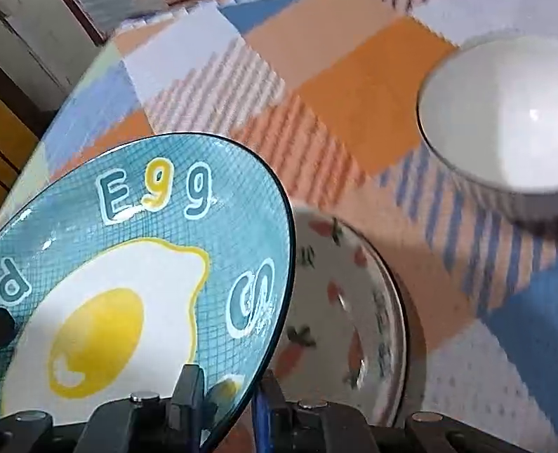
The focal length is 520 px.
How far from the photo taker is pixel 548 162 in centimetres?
27.7

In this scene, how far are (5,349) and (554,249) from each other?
28.1 centimetres

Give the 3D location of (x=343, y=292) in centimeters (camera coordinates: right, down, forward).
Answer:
(3.3, 3.2, 26.2)

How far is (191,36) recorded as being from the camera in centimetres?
54.1

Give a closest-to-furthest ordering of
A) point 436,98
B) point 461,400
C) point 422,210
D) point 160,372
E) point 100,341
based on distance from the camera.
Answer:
point 160,372 < point 100,341 < point 461,400 < point 436,98 < point 422,210

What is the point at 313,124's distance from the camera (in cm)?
38.4

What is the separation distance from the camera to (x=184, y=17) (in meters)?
0.579

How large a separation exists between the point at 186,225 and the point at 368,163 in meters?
0.173

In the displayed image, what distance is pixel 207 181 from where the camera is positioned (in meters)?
0.201

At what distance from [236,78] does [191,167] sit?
0.276m

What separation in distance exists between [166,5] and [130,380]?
1.521 meters

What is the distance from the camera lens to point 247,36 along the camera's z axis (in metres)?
0.494

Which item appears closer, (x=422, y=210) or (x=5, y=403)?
(x=5, y=403)

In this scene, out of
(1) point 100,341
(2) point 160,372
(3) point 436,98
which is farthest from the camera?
(3) point 436,98

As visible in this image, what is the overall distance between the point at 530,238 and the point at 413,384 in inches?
4.06

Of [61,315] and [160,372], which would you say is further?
[61,315]

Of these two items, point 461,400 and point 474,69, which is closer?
point 461,400

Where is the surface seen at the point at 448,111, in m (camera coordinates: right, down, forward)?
(0.097, -0.066, 0.284)

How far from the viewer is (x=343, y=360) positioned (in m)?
0.248

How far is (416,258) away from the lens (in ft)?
0.949

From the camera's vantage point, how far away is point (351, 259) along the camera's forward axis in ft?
0.843

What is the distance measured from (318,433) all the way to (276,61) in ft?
1.319

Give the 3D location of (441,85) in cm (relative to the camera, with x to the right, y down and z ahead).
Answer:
(9.3, -8.0, 28.2)
